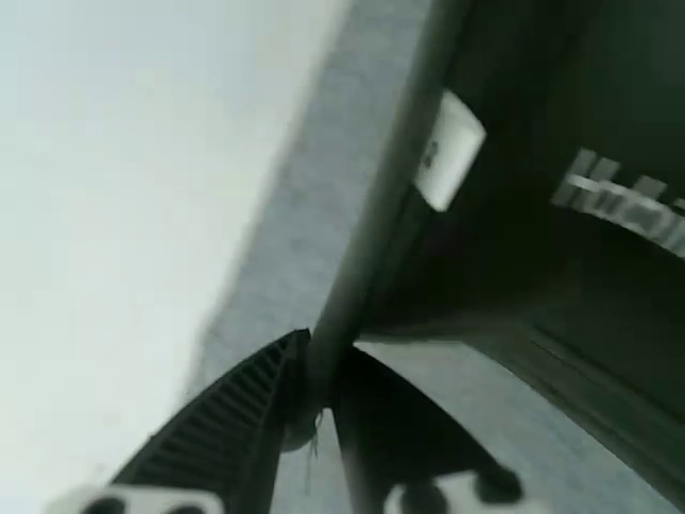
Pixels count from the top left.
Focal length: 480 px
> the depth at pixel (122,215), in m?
0.27 metres.
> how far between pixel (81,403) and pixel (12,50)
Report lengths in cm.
21 centimetres.
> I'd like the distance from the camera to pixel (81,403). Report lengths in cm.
31 centimetres.
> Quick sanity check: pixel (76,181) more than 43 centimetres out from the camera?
No.
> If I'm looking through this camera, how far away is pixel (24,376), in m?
0.28 metres.
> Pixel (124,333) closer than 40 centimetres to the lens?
Yes.
